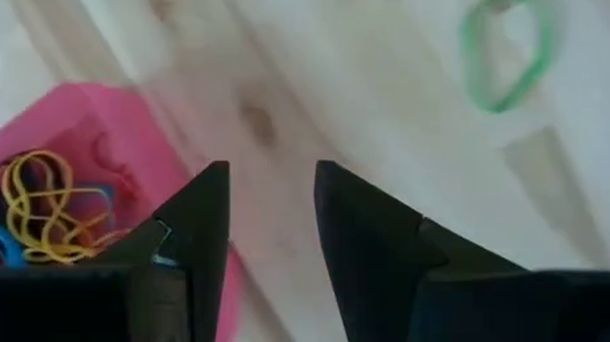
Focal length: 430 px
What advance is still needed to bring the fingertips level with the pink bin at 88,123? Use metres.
~0.200 metres.
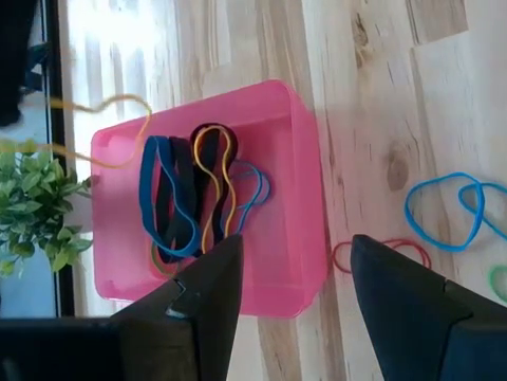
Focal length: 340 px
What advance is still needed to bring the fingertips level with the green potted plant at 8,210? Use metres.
~0.219 metres.
